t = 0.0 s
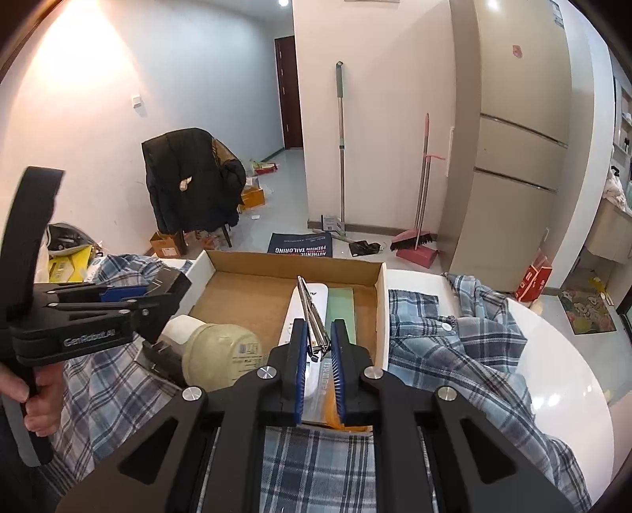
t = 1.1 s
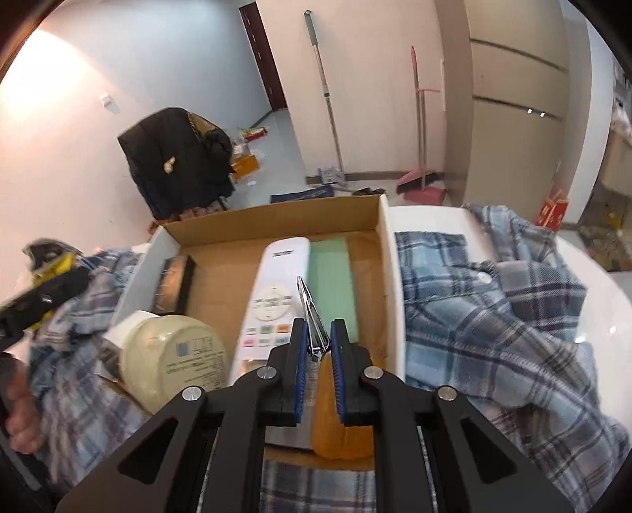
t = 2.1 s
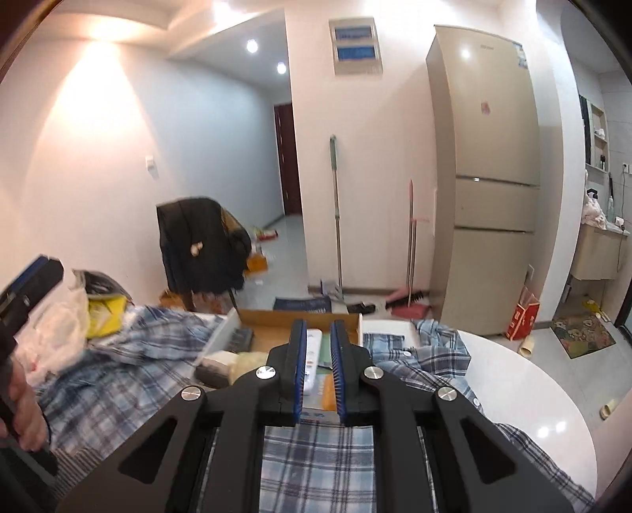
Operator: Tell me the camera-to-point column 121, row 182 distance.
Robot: 134 centimetres
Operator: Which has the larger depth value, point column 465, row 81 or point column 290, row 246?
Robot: point column 290, row 246
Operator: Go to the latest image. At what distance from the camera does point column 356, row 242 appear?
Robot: 168 centimetres
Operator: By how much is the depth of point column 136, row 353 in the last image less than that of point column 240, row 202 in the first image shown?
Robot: 121 centimetres
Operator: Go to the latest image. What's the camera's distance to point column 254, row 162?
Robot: 335 centimetres
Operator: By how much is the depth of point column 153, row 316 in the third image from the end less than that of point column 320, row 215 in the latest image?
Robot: 152 centimetres
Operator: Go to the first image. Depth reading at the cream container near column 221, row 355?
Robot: 16 centimetres
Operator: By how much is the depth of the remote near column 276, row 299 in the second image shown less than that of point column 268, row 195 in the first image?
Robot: 223 centimetres
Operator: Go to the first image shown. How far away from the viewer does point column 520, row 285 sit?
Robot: 106 centimetres
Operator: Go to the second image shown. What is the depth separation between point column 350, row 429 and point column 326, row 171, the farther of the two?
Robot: 144 centimetres
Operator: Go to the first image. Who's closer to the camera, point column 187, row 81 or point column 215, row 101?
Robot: point column 187, row 81
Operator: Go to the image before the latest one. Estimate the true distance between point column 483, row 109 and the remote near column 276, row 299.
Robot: 104 centimetres
